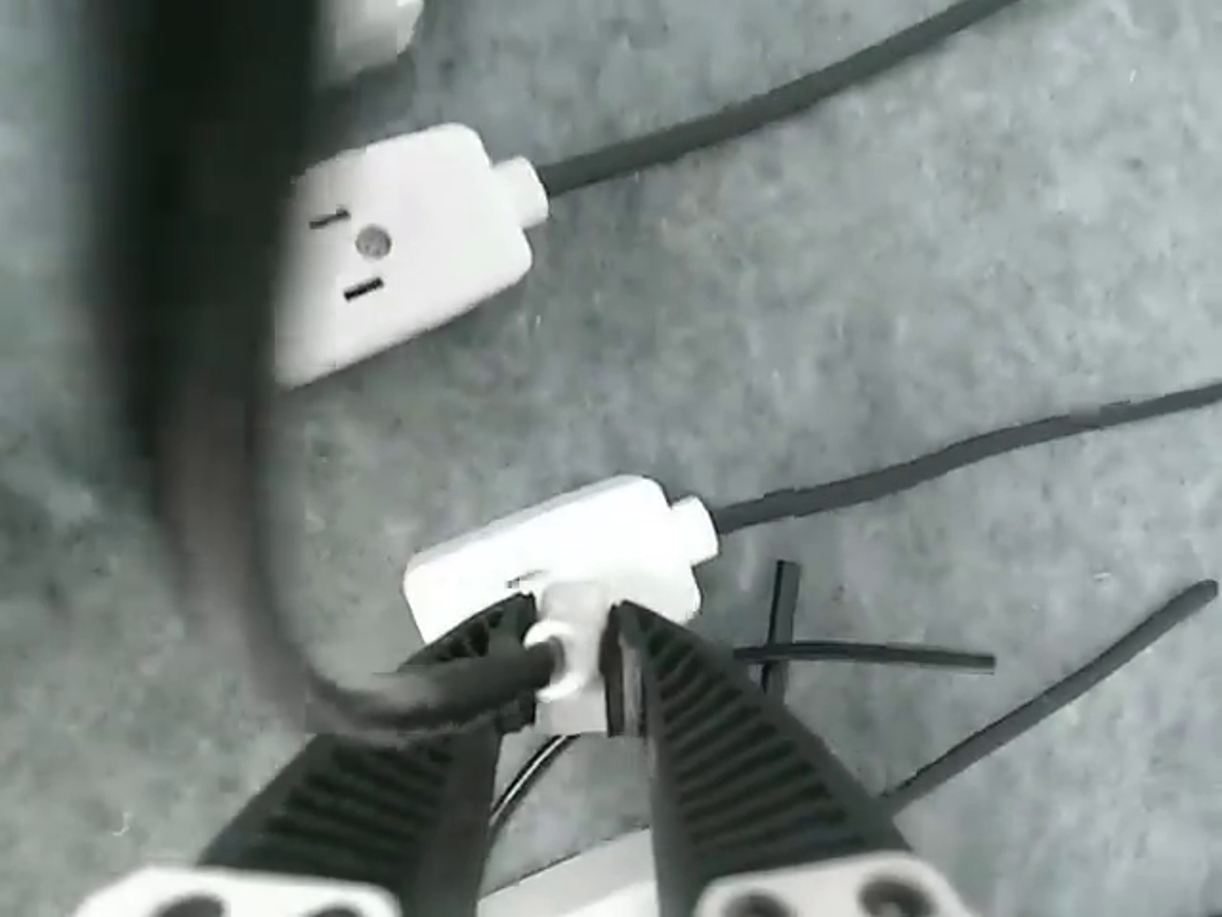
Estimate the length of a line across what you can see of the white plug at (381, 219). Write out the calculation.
Real span ≈ 3.1 cm
Opposite edges: (352, 152), (430, 328)
Span in the image = sqrt((430 - 352)^2 + (328 - 152)^2) = 193 px
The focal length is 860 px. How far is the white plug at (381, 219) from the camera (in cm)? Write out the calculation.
Distance from the camera = focal length * real span / span in the image = 860 * 3.1 / 193 = 13.8 cm
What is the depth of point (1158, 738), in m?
0.211
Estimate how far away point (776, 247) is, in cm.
18.2
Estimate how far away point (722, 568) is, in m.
0.181
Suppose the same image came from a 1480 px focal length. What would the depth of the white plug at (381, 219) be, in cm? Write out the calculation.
Distance from the camera = focal length * real span / span in the image = 1480 * 3.1 / 193 = 23.8 cm
